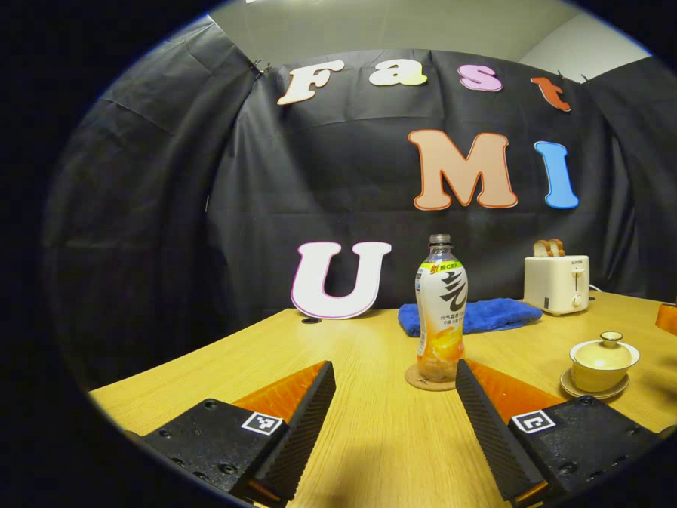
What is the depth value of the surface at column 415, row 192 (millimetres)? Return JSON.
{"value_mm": 688}
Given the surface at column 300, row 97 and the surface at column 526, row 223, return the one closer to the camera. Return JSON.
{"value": "surface at column 526, row 223"}
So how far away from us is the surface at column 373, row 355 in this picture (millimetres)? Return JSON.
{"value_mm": 359}
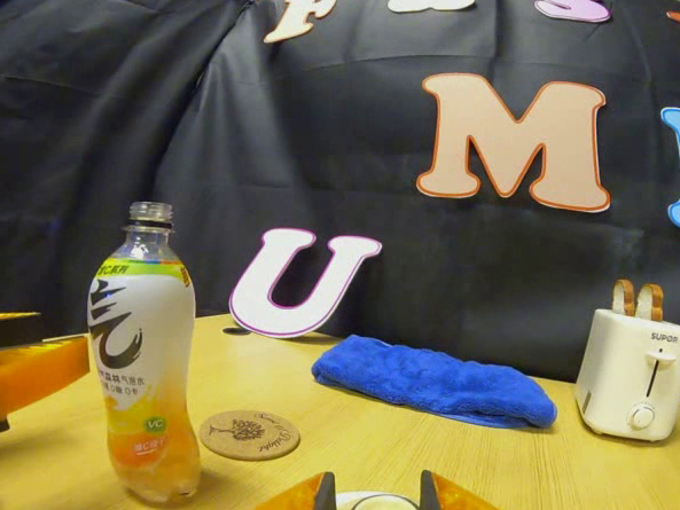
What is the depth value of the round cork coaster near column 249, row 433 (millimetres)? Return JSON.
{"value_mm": 323}
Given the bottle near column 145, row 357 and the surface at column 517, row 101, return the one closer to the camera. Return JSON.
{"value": "bottle near column 145, row 357"}
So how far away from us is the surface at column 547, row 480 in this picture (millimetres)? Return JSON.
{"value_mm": 242}
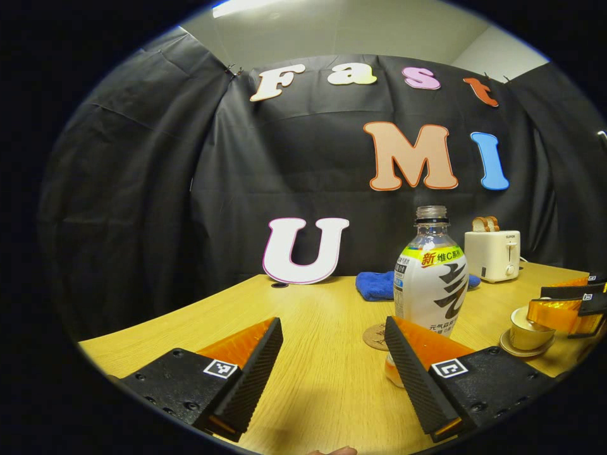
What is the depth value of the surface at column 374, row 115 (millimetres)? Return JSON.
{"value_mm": 661}
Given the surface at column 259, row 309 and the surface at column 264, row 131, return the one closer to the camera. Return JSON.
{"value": "surface at column 259, row 309"}
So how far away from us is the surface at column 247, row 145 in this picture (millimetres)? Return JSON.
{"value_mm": 758}
